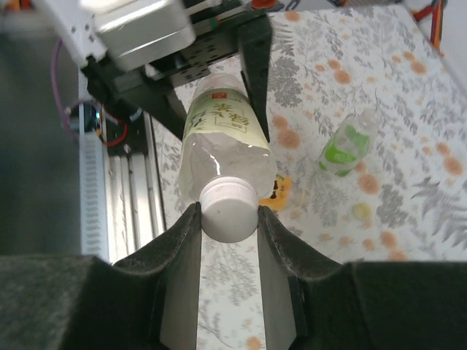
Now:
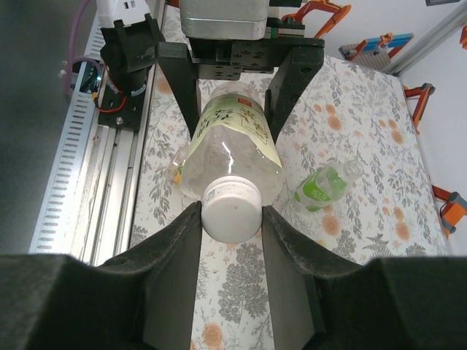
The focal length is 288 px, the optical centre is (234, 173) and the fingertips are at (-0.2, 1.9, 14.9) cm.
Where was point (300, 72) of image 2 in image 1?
[255, 48]
